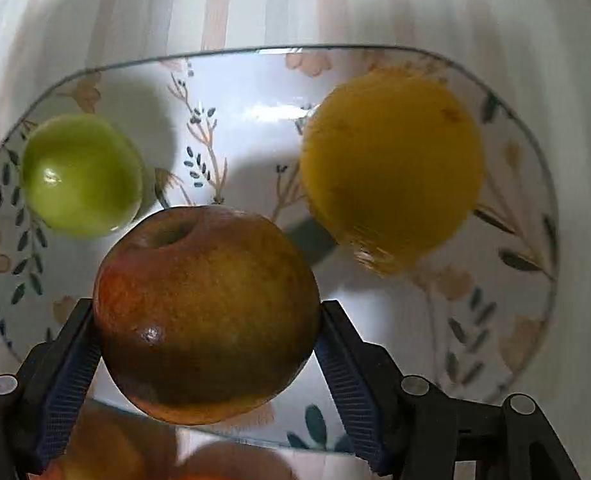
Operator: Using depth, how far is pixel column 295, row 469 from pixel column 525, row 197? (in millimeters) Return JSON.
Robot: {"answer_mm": 151}
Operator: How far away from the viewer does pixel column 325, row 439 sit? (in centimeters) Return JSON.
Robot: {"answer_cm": 13.8}
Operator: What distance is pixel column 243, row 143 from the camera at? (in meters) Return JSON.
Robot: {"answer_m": 0.171}
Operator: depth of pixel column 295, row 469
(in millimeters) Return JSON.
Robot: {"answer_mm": 163}
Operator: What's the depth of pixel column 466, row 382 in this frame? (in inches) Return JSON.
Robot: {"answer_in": 5.4}
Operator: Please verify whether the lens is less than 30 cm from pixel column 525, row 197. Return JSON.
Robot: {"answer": true}
